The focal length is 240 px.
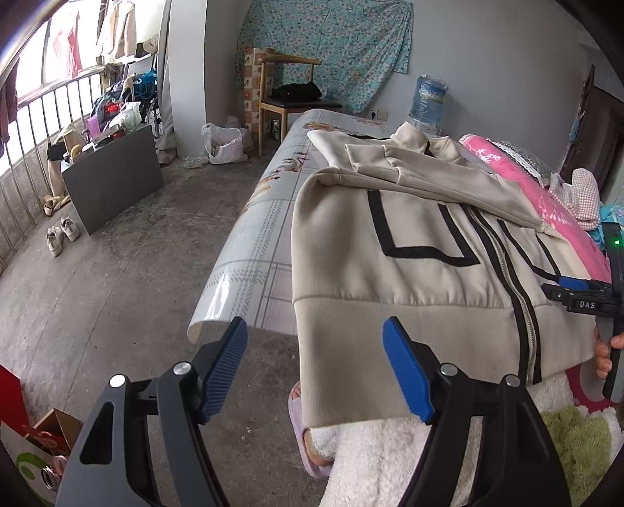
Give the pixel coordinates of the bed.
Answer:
[250, 250]

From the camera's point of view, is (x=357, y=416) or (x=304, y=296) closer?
(x=357, y=416)

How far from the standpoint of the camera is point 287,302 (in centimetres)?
18.1

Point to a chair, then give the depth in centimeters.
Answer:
(312, 104), 113.3 centimeters

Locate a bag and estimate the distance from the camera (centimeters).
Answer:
(224, 144), 134.9 centimeters

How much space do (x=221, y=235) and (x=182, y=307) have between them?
14.16 inches

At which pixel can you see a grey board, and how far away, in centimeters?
[113, 179], 86.6 centimeters

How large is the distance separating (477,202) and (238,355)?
1.251 ft

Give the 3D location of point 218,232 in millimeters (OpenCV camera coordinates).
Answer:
(-395, -127, 951)

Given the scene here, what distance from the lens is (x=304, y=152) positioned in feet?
1.266

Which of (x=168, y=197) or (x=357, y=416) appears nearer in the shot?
(x=357, y=416)

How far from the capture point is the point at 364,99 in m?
1.578

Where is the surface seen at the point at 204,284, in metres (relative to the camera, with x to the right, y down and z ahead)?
(-0.370, 0.076, 0.764)

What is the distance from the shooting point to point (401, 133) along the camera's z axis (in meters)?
0.458

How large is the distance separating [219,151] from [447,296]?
1485 millimetres

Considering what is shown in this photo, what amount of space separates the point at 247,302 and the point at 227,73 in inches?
74.38

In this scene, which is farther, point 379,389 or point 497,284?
point 497,284

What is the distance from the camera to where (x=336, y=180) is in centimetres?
29.3

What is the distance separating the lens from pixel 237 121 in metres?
1.524

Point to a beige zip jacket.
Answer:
[410,273]

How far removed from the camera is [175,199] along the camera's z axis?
109.1 centimetres

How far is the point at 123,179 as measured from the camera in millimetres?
916
